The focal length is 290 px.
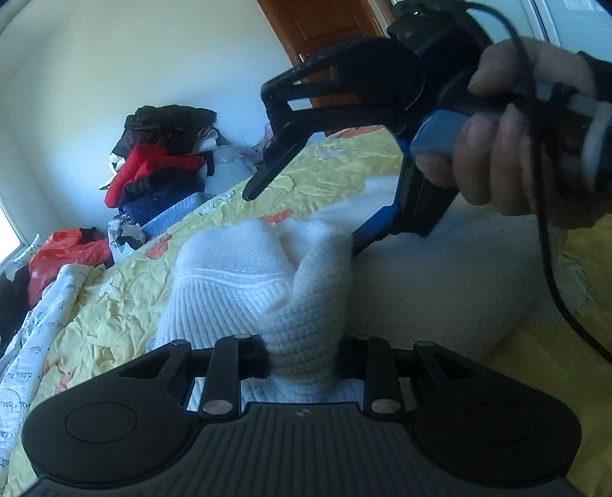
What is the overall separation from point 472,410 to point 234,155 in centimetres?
194.2

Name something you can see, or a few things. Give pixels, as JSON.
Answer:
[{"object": "white sweater", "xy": [306, 306]}]

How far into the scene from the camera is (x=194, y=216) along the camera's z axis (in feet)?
2.261

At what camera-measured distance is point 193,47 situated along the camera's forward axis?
1756mm

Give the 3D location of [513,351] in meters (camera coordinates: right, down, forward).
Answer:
(0.121, 0.055, 0.125)

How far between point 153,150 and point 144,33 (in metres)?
1.263

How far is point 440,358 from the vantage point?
8.4cm

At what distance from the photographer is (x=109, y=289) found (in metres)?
0.521

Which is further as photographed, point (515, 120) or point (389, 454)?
point (515, 120)

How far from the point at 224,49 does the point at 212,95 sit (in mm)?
423

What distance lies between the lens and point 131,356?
0.296 m

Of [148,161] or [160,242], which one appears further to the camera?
[148,161]

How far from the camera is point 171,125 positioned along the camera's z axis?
66.98 inches

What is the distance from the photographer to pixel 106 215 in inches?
87.11

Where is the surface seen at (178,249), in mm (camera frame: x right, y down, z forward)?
(-245, -12, 531)

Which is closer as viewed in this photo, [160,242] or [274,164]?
[274,164]

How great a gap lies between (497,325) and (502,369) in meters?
0.027

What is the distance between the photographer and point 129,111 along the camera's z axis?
187.4 centimetres
